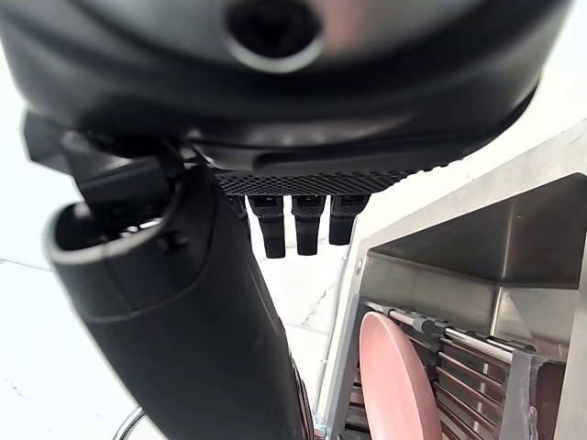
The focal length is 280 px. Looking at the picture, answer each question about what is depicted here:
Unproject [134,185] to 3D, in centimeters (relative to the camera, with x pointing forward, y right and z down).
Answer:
(5.1, -2.9, -0.8)

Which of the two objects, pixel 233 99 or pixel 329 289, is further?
pixel 329 289

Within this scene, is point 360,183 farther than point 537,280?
No

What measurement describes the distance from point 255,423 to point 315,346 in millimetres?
546

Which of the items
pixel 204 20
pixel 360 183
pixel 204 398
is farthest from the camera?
pixel 360 183

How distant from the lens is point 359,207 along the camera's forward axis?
0.142 meters

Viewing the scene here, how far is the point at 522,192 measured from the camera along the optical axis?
5.27 inches

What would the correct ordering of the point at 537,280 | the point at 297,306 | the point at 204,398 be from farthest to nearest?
the point at 297,306 → the point at 537,280 → the point at 204,398

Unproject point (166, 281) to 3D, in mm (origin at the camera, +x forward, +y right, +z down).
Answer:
(49, -22, 9)

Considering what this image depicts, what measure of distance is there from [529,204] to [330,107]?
0.489ft

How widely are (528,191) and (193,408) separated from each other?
0.530 ft

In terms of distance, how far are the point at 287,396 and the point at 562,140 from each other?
0.151 meters

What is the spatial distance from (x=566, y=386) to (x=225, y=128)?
149 mm

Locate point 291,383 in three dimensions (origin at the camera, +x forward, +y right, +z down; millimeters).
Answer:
(83, 0, 46)

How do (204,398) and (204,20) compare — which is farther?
(204,398)

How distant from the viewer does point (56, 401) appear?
49.5 cm

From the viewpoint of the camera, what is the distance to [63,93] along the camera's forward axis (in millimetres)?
47

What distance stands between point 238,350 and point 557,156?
0.495 ft

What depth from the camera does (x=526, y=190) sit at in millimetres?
131

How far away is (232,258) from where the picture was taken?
5.9 cm

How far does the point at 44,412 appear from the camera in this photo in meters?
0.491

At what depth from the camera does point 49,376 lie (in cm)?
49.5
